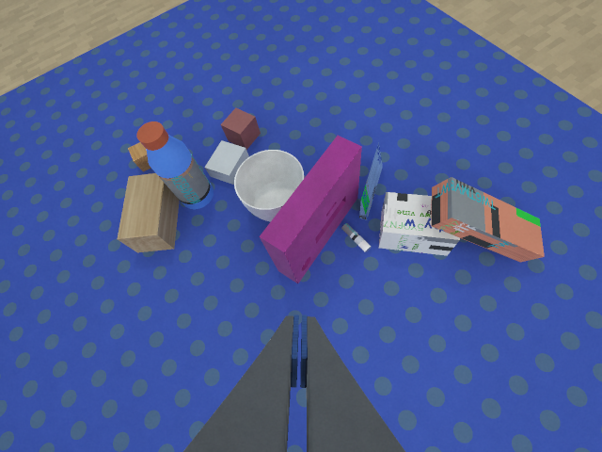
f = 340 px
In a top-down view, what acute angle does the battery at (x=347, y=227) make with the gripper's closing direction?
roughly 49°
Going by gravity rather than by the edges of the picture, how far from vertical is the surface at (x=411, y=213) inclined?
roughly 90°
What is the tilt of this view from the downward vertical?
roughly 26°
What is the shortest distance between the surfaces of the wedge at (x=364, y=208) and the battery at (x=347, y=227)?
roughly 18 mm
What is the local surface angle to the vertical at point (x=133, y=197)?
roughly 90°
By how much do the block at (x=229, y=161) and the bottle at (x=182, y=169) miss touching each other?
roughly 9 mm
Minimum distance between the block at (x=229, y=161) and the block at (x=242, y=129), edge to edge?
roughly 11 mm
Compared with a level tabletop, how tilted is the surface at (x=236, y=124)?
roughly 0°
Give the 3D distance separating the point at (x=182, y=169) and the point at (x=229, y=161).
roughly 89 mm
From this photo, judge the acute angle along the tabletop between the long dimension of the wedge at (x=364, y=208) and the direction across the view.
roughly 71°
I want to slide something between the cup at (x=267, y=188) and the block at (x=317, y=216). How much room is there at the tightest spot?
roughly 17 mm
